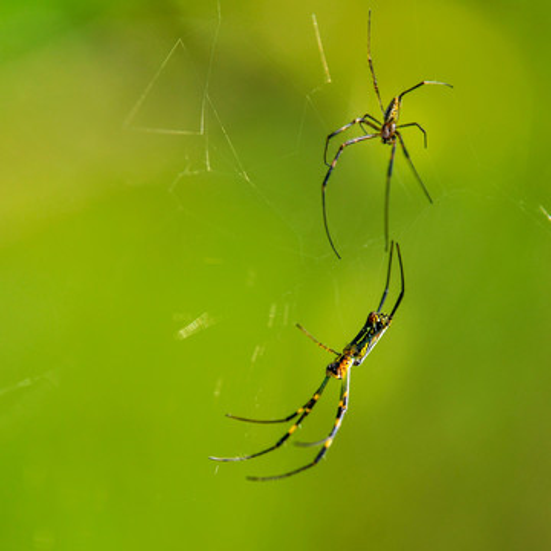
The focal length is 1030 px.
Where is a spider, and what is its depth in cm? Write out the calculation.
Position in the image: (381, 133)
Endpoints: (339, 256), (369, 14)
Apparent size = sqrt((369 - 339)^2 + (256 - 14)^2) = 244 px
Real size ≈ 8.3 cm
Depth = focal length * real size / apparent size = 1030 * 8.3 / 244 = 35.0 cm
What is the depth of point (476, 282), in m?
0.423
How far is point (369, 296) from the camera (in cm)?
36.9
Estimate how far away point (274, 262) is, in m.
0.357
